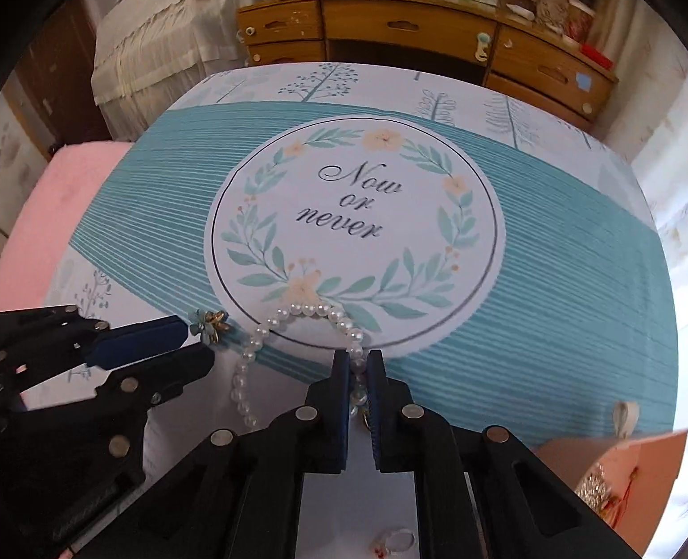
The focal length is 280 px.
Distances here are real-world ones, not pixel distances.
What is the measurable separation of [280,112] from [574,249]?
0.907 ft

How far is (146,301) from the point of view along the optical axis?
0.15 m

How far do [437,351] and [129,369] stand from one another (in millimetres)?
139

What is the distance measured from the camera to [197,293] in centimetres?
15.0

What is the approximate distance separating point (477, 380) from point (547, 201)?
0.15m

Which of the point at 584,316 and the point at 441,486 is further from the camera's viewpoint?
the point at 584,316

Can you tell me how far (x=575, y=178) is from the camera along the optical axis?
0.558ft

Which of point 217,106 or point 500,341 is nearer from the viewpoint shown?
point 500,341

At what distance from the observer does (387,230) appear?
0.15 meters

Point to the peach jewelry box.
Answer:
(632,472)

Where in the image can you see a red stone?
(395, 541)

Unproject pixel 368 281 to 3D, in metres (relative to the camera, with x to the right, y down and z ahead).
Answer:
(0.013, 0.001, 0.143)

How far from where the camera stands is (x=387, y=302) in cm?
13.8

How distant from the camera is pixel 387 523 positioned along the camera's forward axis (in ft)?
0.30

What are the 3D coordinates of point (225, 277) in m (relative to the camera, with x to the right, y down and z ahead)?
(-0.071, -0.002, 0.152)

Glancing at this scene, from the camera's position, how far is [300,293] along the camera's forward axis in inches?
5.65

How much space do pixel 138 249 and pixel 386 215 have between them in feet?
0.62

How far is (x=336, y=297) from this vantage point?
0.462ft

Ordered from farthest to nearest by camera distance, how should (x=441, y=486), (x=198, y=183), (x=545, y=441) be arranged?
1. (x=198, y=183)
2. (x=545, y=441)
3. (x=441, y=486)
